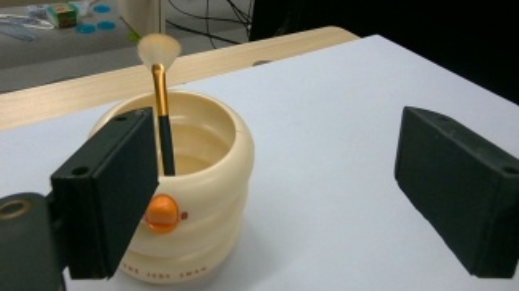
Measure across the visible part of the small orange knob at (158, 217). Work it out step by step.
Actual size: about 1.9 cm
Endpoints: (149, 227), (174, 202)
Size in pixels = sqrt((174 - 149)^2 + (227 - 202)^2) = 35 px
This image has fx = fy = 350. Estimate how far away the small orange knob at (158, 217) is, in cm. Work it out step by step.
Distance from the camera = focal length * actual size / size in pixels = 350 * 1.9 / 35 = 19.0 cm
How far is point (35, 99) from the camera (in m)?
0.40
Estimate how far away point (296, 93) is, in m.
0.45
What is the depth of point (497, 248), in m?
0.06
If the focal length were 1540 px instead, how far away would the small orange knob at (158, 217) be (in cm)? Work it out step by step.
Distance from the camera = focal length * actual size / size in pixels = 1540 * 1.9 / 35 = 83.6 cm
